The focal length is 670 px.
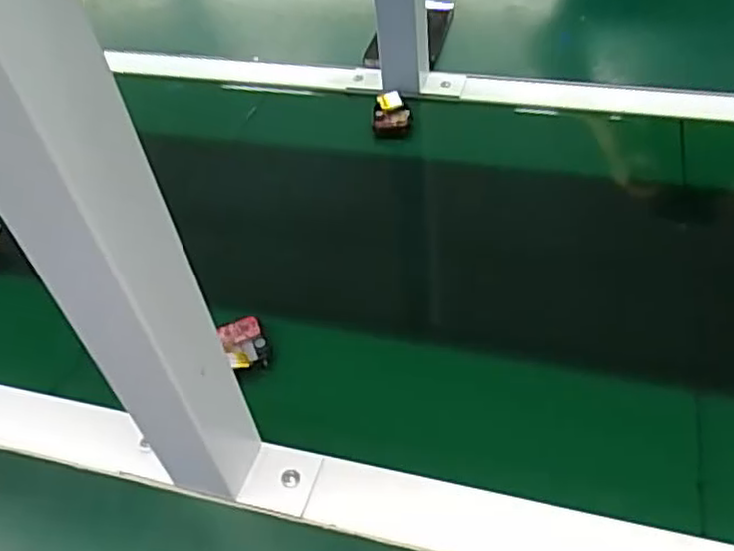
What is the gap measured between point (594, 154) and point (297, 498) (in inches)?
37.90

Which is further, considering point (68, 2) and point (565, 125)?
point (565, 125)

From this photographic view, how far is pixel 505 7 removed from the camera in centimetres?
78.6

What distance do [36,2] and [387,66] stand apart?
0.488 meters

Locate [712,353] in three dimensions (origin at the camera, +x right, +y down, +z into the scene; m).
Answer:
(0.666, 0.151, 1.269)

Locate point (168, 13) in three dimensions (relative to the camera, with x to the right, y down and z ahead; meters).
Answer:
(-0.257, -0.339, 0.881)

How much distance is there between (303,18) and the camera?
83.9cm

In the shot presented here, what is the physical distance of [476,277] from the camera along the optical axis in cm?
100.1

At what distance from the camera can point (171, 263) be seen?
285 millimetres

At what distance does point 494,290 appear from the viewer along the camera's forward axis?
1.020 metres

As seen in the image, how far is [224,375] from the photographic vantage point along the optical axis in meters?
0.348

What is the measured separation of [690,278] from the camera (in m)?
1.253

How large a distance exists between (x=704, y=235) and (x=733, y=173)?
0.458 ft

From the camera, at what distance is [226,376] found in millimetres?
350

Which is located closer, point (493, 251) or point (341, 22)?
point (341, 22)

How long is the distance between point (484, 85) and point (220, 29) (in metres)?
0.366

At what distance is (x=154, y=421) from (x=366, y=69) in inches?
18.69

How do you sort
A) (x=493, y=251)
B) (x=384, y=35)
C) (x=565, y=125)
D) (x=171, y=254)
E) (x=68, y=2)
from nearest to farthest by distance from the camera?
(x=68, y=2) → (x=171, y=254) → (x=384, y=35) → (x=493, y=251) → (x=565, y=125)

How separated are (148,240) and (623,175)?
1059mm

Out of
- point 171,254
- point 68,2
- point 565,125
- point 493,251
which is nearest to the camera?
point 68,2

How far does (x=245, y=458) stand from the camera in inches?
15.49

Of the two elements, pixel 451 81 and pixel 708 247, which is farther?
pixel 708 247

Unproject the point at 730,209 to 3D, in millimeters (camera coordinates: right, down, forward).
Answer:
(651, -119, 1178)
